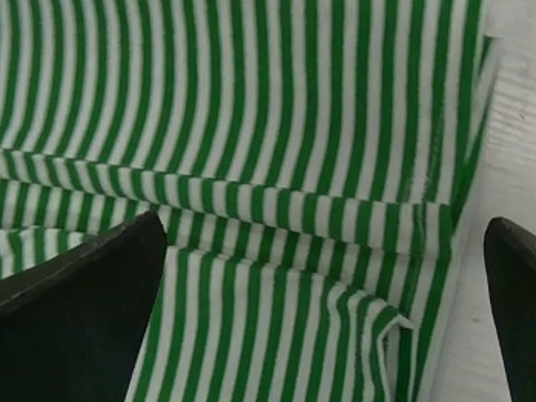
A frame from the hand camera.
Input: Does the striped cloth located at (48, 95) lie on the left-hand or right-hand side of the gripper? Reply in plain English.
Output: Confirmed: left.
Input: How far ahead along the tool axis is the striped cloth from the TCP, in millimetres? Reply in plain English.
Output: Still 99 mm.
